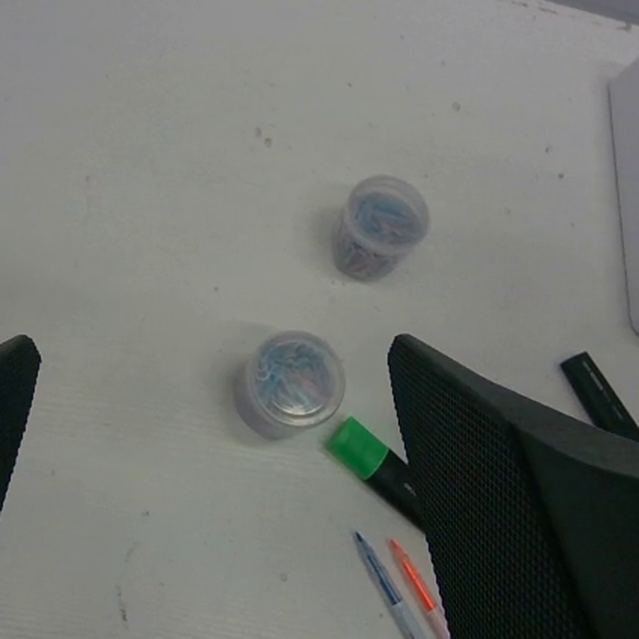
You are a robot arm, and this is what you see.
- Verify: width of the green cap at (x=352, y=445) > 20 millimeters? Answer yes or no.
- Yes.
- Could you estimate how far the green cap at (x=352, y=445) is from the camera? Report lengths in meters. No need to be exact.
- 0.38 meters.
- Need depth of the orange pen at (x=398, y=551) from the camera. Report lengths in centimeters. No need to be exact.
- Its depth is about 37 centimeters.
